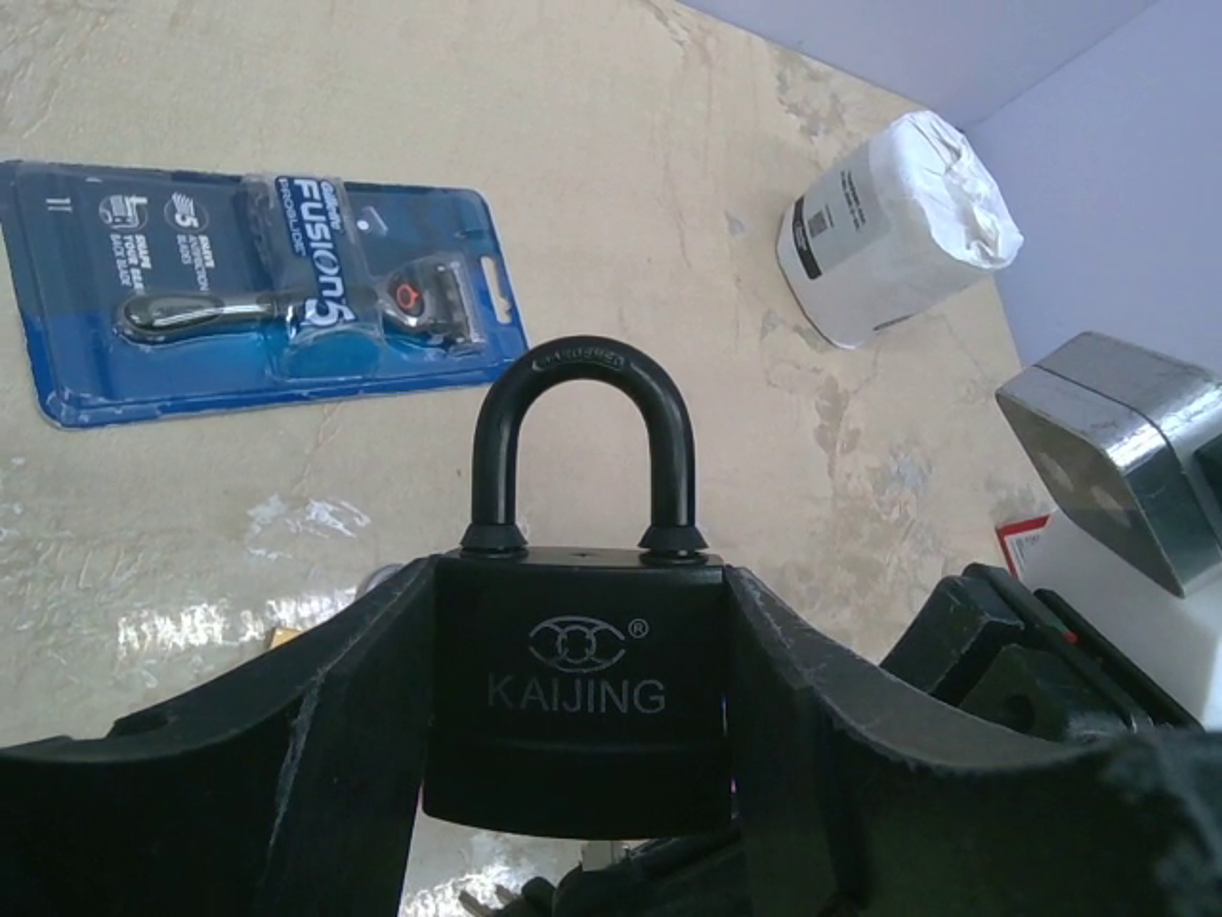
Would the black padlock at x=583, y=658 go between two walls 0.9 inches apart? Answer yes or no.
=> no
